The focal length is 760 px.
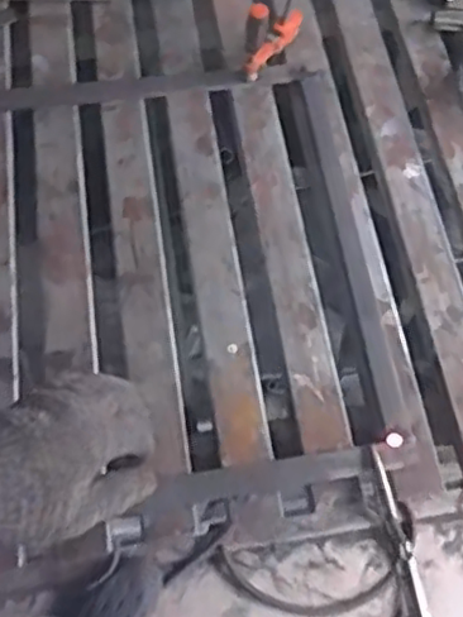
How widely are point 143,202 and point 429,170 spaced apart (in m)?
0.32

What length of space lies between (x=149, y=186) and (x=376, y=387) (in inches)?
12.21

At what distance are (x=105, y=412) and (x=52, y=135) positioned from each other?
1.172 ft

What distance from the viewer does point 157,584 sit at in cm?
147.5

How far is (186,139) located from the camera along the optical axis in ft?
2.73

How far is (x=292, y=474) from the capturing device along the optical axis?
0.74 metres

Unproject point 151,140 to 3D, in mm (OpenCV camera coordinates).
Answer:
(-90, -188, 833)

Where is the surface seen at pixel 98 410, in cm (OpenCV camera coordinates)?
(-10.2, 7.2, 61.0)

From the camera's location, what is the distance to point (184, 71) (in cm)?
85.8

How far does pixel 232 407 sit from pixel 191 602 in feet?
2.81

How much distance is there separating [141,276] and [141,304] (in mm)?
29

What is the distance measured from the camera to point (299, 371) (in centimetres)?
76.8

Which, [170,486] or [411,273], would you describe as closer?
[170,486]

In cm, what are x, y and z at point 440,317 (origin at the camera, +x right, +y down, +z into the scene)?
(21.3, 0.5, 79.8)

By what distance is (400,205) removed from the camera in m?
0.83

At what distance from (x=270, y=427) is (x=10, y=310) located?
27.4 cm

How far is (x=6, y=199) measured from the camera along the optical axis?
2.631ft

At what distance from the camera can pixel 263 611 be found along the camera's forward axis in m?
1.51

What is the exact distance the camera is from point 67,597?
146.5 cm
